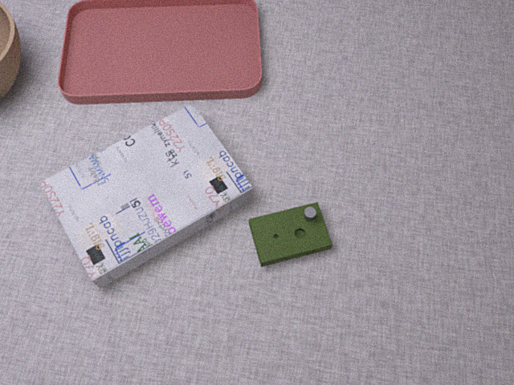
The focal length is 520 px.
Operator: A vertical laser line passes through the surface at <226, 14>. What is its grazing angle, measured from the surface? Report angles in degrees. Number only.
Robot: 90
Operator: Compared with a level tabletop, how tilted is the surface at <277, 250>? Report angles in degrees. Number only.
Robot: 0
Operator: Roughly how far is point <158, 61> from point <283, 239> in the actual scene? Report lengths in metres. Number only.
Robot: 0.265
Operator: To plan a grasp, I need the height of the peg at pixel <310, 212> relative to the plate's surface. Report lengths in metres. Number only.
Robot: 0.011
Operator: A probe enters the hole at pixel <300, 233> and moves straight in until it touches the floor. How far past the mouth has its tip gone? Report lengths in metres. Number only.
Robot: 0.005
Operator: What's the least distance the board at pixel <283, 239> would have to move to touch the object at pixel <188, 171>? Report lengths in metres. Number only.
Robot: 0.020
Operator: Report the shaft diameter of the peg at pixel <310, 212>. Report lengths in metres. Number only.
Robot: 0.011
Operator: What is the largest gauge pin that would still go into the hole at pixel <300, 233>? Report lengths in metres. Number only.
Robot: 0.011
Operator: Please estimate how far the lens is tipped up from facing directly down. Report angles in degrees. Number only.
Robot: 26
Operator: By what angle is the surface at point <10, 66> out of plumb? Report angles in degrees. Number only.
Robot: 14
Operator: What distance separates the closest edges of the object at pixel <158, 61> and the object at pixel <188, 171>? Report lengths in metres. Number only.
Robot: 0.024
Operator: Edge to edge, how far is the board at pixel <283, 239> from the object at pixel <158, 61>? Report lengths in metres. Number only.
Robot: 0.148
